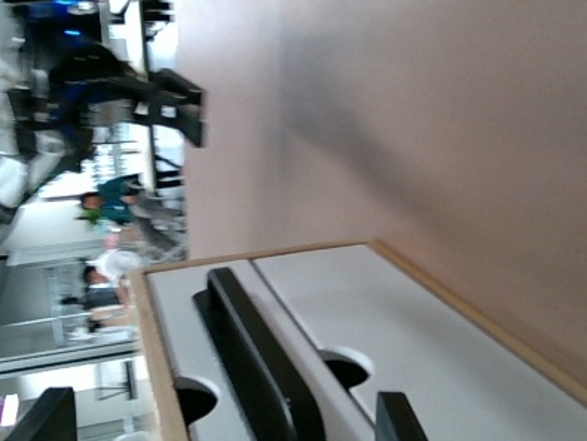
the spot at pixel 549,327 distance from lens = 309 millimeters
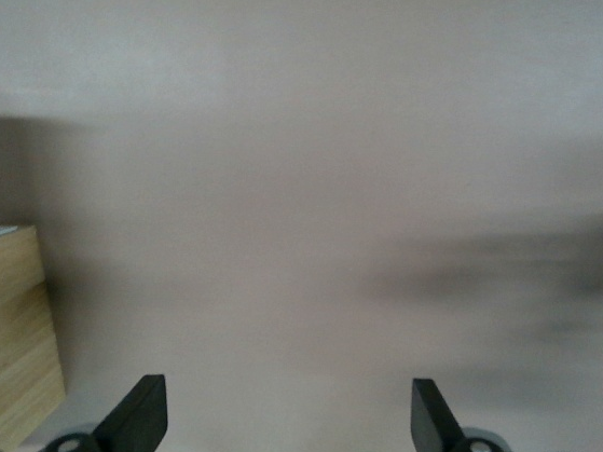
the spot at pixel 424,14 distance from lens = 453 millimeters
